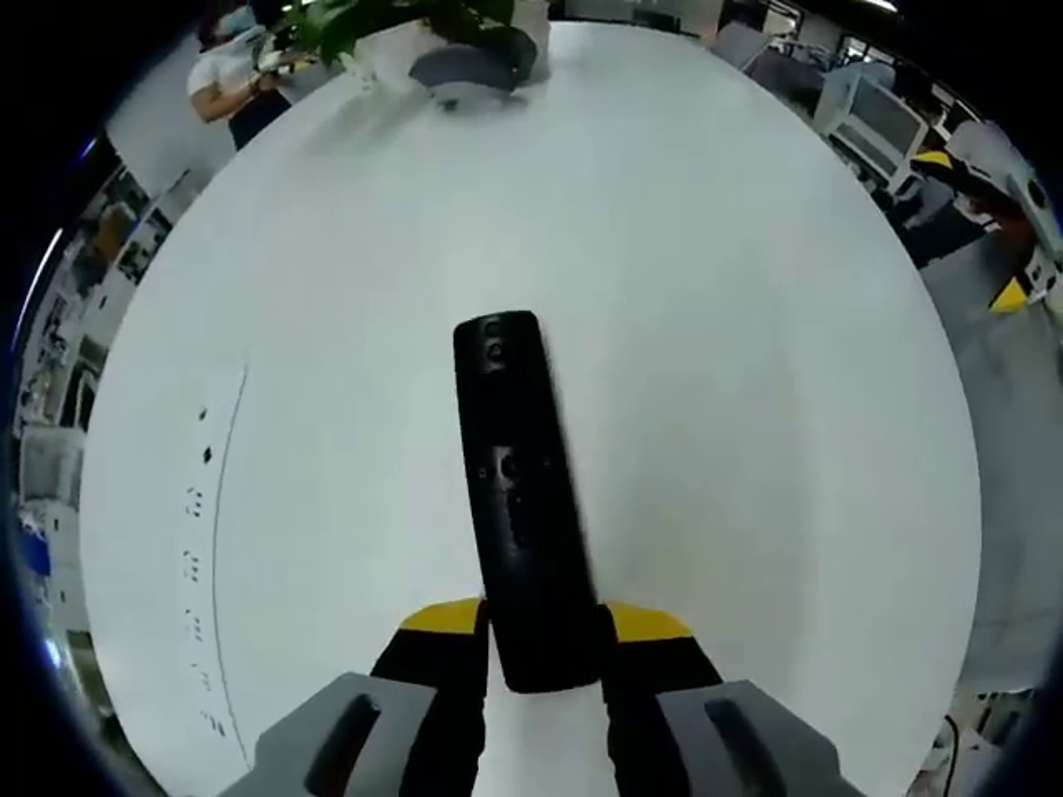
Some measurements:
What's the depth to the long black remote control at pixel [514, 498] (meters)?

I'd estimate 0.112 meters.

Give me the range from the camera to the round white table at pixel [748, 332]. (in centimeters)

Roughly 16.0 centimeters from the viewpoint.

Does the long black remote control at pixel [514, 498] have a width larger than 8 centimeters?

no

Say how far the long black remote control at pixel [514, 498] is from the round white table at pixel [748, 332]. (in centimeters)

It comes to 14.6 centimeters.

